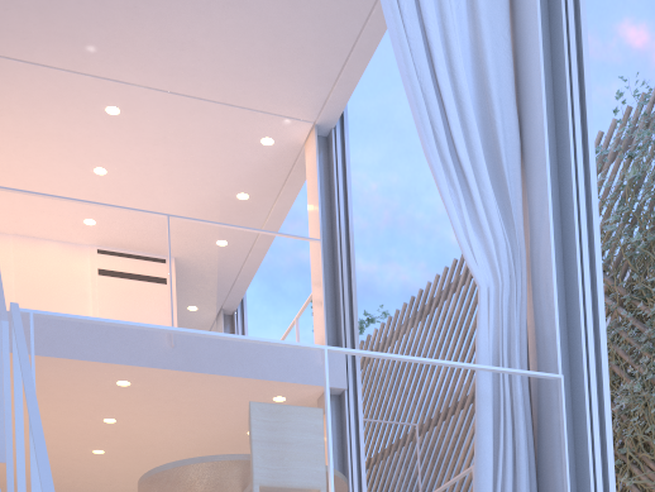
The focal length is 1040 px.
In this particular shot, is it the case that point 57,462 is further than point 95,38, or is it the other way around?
point 57,462

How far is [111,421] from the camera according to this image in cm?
502

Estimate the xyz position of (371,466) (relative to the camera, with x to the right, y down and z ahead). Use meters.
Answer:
(0.30, 1.48, 7.85)

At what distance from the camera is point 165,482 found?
9.85 ft

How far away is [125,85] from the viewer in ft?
16.5

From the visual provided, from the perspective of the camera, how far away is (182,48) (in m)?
4.86

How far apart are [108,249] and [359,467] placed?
2.17 m

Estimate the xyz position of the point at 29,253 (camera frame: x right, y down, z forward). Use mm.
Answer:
(-1526, 66, 6020)

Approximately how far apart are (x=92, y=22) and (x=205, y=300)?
2254 mm

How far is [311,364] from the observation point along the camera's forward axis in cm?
474

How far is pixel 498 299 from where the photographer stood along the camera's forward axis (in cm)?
305

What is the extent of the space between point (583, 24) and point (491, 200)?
22.2 inches

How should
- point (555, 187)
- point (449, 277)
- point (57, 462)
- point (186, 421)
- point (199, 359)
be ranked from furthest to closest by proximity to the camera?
point (449, 277), point (57, 462), point (186, 421), point (199, 359), point (555, 187)

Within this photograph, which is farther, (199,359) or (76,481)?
(76,481)

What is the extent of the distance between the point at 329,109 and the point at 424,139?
2047 millimetres

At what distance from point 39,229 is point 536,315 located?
359 centimetres

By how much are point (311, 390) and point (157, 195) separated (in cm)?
146

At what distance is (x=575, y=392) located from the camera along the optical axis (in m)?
2.92

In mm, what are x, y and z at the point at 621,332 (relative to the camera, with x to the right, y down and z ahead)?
(1459, 368, 5465)

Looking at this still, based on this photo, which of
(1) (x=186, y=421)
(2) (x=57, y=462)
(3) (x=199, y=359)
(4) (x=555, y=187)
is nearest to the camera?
(4) (x=555, y=187)

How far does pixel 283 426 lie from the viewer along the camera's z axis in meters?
2.71

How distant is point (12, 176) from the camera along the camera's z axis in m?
5.59

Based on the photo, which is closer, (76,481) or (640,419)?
(640,419)
